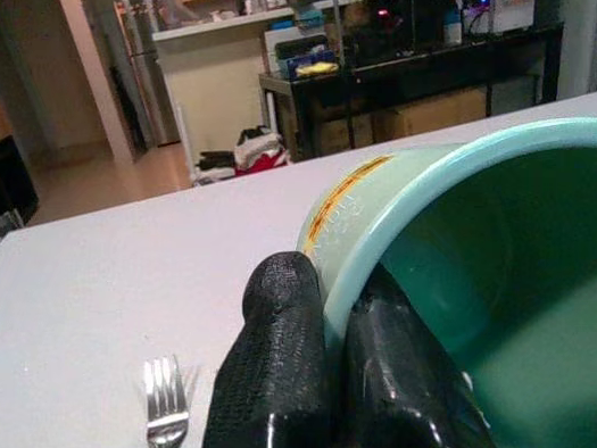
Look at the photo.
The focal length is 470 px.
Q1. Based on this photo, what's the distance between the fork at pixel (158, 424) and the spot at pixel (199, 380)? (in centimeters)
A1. approximately 4.2 cm

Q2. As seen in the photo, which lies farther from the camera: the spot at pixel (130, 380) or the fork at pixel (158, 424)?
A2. the spot at pixel (130, 380)

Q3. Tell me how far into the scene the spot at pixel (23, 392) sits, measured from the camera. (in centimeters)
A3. approximately 33.6 cm

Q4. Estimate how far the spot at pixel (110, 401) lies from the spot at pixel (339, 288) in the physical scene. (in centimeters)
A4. approximately 29.8 cm

